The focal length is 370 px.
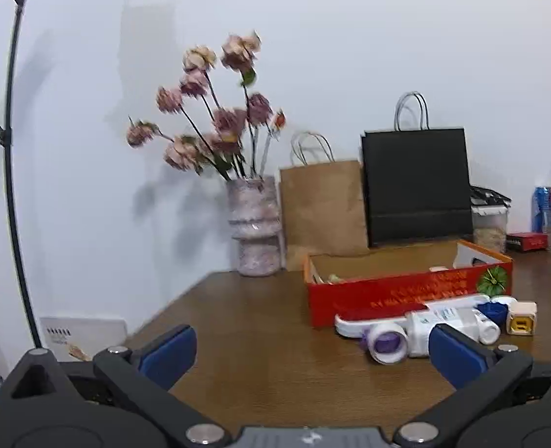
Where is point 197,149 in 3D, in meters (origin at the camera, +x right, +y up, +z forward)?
(-0.184, 0.172, 0.828)

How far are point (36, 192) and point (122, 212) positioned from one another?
0.408m

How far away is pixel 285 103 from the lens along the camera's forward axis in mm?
947

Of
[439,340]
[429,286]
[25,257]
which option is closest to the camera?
[439,340]

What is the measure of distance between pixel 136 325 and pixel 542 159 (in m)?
1.357

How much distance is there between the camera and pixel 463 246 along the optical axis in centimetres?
67.5

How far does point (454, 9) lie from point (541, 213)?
642mm

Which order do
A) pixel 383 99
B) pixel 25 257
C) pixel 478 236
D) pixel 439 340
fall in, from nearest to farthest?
pixel 439 340, pixel 478 236, pixel 383 99, pixel 25 257

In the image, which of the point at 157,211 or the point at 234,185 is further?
the point at 157,211

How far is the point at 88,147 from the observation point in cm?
105.9

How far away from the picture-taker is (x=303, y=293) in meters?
0.704

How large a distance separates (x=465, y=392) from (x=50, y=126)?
1.371 m

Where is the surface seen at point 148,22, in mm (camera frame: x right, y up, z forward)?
(-417, 635, 984)

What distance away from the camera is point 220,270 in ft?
3.381

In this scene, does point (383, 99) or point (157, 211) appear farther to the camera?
point (157, 211)

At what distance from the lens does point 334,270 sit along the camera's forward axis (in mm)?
729

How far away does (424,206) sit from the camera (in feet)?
2.665

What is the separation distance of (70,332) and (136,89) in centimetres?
86.7

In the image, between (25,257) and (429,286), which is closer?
(429,286)

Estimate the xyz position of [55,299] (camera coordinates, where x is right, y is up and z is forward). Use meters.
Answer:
(-0.818, -0.263, 1.147)

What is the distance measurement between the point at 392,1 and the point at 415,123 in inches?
14.66

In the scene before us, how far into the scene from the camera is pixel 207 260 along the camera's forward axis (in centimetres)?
103.4

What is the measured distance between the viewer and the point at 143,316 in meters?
1.090
